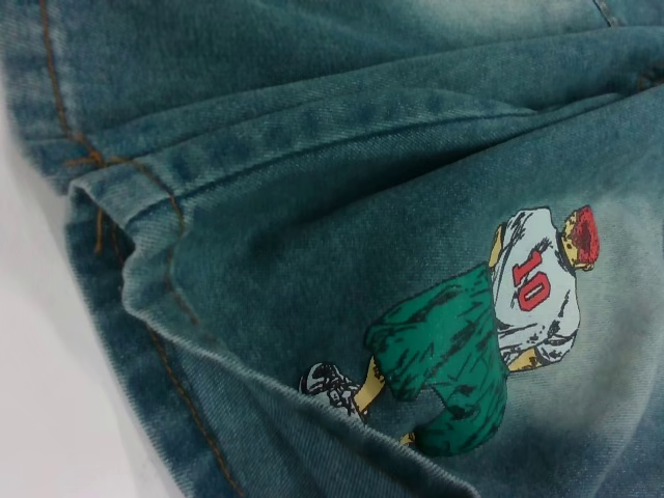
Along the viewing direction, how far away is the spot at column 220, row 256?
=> 17.6 centimeters
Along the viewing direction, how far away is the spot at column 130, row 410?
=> 17.2 centimeters
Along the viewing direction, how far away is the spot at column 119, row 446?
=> 16.9 centimeters
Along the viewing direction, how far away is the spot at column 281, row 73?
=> 21.2 centimeters
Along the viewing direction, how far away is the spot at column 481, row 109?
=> 22.1 centimeters
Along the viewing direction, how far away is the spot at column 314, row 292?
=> 18.5 centimeters
